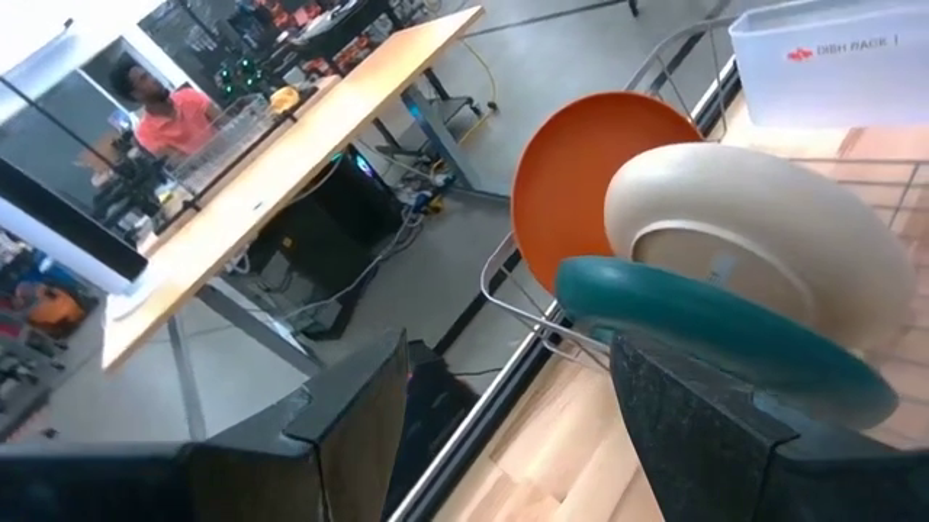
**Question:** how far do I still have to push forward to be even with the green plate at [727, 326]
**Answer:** 0.095 meters

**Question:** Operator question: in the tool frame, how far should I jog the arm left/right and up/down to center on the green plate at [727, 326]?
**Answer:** Right 0.108 meters / down 0.044 meters

